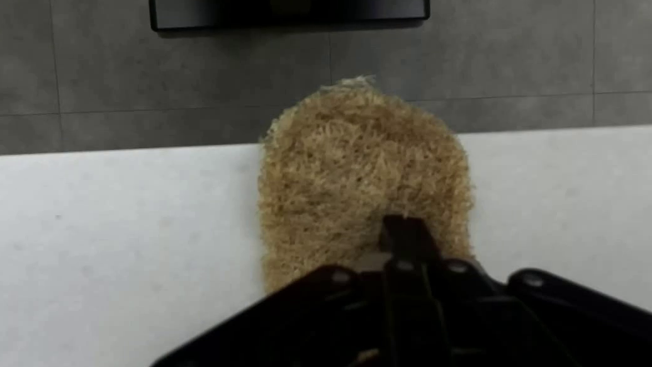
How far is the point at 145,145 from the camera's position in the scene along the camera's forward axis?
3.515 ft

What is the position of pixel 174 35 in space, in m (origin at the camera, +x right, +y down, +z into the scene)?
(-0.343, -0.335, 1.055)

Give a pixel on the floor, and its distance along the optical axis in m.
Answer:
(515, 44), 1.098 m

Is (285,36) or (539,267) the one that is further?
(285,36)

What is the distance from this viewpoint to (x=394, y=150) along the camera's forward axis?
165 millimetres

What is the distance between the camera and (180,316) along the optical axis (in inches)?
6.98

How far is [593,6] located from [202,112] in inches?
37.27

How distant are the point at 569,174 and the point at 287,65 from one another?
0.952 metres

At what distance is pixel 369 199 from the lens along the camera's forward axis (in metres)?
0.165

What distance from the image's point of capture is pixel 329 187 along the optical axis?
16.5 cm

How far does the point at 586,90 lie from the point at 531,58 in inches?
6.09

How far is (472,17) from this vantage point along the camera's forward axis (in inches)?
42.83

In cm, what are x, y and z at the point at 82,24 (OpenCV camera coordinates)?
(-54.6, -35.6, 104.6)

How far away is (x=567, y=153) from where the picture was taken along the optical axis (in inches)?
7.09

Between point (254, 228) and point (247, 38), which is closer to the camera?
point (254, 228)

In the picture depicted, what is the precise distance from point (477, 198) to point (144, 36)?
41.29 inches

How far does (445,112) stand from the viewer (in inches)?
43.32
